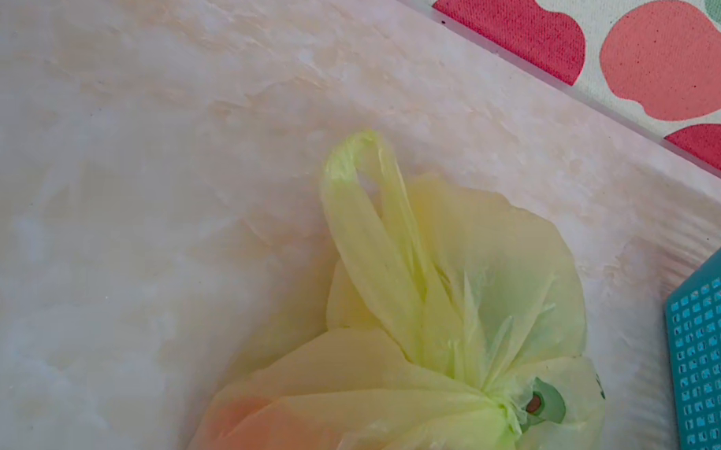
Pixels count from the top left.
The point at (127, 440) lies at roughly 29.5 cm from the camera.
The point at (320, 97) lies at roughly 41.3 cm from the camera.
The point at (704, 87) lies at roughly 53.6 cm from the camera.
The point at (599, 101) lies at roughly 58.5 cm from the camera.
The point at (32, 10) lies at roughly 35.9 cm from the camera.
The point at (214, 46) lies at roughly 39.6 cm from the camera.
